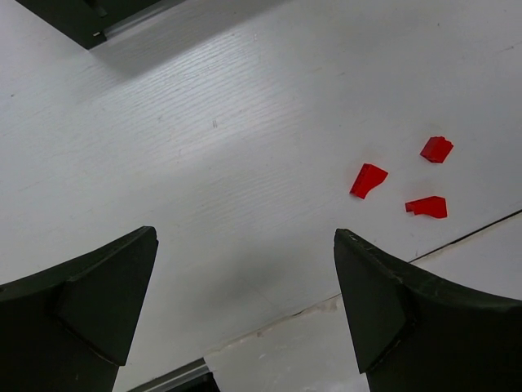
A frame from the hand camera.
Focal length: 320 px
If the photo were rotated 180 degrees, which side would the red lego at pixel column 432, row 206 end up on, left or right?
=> left
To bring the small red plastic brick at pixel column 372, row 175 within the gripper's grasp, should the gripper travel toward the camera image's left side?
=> no
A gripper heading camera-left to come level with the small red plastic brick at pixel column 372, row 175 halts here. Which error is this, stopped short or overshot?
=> overshot
